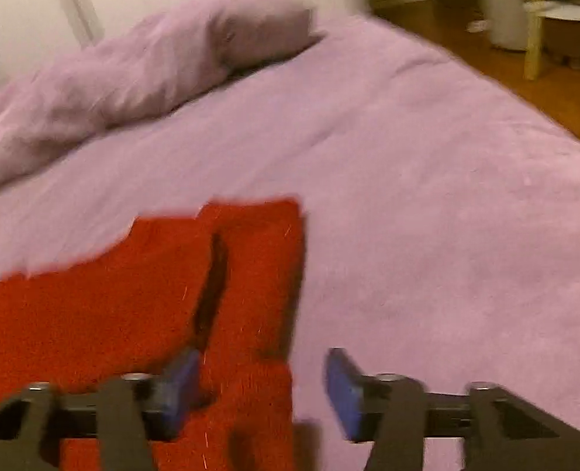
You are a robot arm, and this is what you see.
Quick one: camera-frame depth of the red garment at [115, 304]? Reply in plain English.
In camera coordinates, the red garment at [115, 304] has a depth of 336 mm.
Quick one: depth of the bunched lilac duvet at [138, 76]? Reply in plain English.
In camera coordinates, the bunched lilac duvet at [138, 76] has a depth of 802 mm.
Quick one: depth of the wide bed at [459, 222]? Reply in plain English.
In camera coordinates, the wide bed at [459, 222] has a depth of 308 mm.
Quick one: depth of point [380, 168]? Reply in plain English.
In camera coordinates, point [380, 168] has a depth of 398 mm.
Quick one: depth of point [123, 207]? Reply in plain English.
In camera coordinates, point [123, 207] has a depth of 528 mm.
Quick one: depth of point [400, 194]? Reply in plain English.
In camera coordinates, point [400, 194] has a depth of 359 mm.
